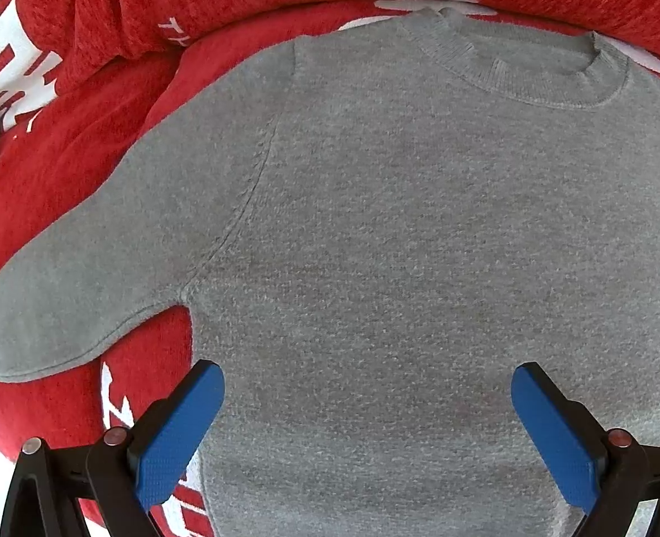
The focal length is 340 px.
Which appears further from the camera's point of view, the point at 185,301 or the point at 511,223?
the point at 185,301

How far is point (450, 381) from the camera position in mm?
142

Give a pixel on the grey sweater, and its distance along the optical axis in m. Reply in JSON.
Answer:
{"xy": [419, 246], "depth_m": 0.158}

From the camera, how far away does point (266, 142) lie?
0.185m

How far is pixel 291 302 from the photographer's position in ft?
0.546

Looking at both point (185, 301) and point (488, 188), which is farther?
point (185, 301)

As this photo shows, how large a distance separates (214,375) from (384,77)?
178 mm

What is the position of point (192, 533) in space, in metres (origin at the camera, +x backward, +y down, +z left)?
(-0.169, 0.178, 0.098)

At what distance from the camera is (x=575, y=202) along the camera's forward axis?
5.81 inches

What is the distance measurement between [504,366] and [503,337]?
0.045 feet

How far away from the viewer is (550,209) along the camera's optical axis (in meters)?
0.149

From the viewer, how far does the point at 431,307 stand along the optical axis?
0.151 meters

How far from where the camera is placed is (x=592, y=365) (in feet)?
0.421

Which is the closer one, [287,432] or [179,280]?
[287,432]

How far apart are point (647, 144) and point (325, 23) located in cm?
24.4

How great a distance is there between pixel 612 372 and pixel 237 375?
0.193m

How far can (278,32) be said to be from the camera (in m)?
0.215

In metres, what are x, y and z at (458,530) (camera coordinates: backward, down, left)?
(-0.126, 0.131, -0.059)
